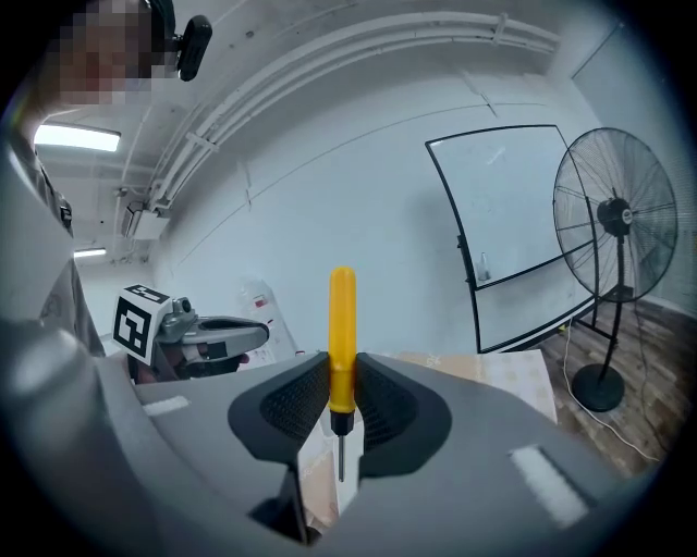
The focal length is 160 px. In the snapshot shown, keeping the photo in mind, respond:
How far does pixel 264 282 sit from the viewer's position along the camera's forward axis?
154.5cm

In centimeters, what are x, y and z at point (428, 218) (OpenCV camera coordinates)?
(57.3, -40.6, 106.2)

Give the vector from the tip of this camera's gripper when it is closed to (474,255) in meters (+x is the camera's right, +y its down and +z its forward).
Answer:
(0.689, -0.162, 0.648)

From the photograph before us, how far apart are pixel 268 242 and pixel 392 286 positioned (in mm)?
1202

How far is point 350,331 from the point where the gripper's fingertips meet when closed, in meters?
0.022

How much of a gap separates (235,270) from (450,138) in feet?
7.299

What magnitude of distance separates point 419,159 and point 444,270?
2.761 feet

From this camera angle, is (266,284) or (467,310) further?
(266,284)

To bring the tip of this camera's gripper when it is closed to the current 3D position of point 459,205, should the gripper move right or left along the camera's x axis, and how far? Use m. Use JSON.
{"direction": "right", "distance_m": 0.606}

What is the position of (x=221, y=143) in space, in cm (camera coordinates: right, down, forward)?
(-124.5, -131.1, 111.4)

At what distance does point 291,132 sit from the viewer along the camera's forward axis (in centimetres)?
126.6

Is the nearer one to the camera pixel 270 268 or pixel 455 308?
pixel 455 308

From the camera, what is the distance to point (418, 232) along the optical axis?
109.7 centimetres

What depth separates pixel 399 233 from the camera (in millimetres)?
1139

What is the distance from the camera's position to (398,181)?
1.084m

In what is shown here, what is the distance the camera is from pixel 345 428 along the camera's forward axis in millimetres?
85

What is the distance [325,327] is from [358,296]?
1.455 ft

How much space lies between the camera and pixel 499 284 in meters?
0.956

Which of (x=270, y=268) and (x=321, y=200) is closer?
(x=321, y=200)

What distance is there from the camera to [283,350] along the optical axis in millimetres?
1503

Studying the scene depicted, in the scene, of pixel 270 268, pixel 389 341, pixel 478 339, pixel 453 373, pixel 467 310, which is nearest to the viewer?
pixel 453 373

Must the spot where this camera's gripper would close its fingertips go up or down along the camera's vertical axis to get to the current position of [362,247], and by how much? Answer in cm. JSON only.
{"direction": "up", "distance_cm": 26.5}

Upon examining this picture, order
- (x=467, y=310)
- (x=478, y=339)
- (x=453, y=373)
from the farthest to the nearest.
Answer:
(x=467, y=310) > (x=478, y=339) > (x=453, y=373)

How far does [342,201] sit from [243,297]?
1226 mm

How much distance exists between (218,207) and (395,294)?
2.249 meters

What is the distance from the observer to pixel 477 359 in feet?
1.360

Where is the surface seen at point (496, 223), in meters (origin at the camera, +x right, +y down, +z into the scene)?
(0.809, -0.283, 0.694)
